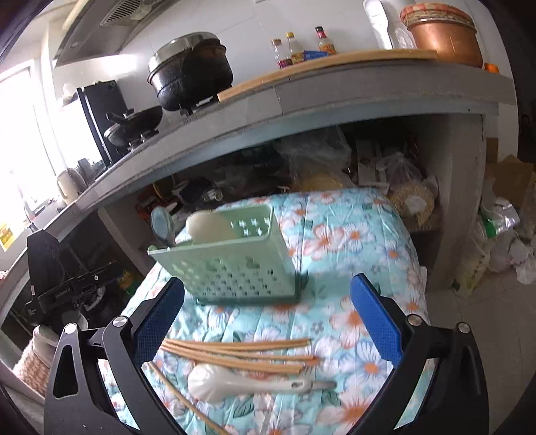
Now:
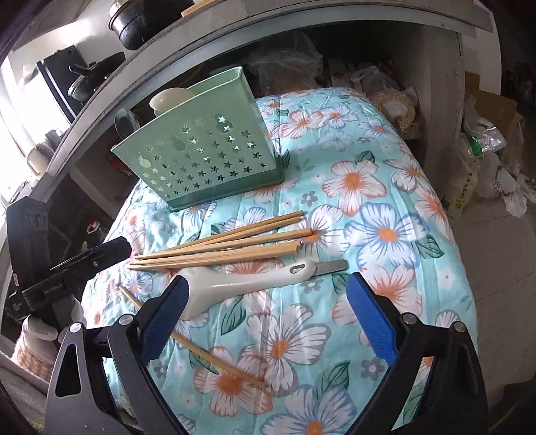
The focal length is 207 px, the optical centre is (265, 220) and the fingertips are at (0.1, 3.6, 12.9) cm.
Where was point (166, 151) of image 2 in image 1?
[199, 269]
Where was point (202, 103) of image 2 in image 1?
[236, 247]
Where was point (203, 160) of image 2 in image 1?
[232, 281]
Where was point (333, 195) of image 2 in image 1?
[337, 328]
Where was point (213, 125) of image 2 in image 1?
[243, 263]
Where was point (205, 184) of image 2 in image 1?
[231, 295]
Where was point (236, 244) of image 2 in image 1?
[252, 356]
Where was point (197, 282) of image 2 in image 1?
[218, 378]
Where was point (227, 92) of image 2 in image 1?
[259, 244]
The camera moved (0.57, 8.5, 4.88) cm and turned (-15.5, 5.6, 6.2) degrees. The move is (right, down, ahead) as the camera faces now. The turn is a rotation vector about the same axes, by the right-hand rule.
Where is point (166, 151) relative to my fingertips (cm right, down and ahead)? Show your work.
Same point in image 1: (199, 269)
Lens distortion: too large to triangulate
Depth: about 21.0 cm
Right of the camera: about -11.5 cm
Down from the camera: about -8.1 cm
Offset = (right, down, depth) - fingertips = (-11.5, -8.1, 21.0) - (0.1, 3.6, 12.9) = (-11.6, -11.7, 8.1) cm
Between the fingers? no
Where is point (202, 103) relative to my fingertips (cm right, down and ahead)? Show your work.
Same point in image 1: (236, 247)
Lens distortion: too large to triangulate
Depth: about 16.4 cm
Right of the camera: about -5.9 cm
Down from the camera: about -11.0 cm
Offset = (right, down, depth) - fingertips = (-5.9, -11.0, 16.4) - (0.1, 3.6, 12.9) = (-6.0, -14.6, 3.5) cm
Between the fingers? no
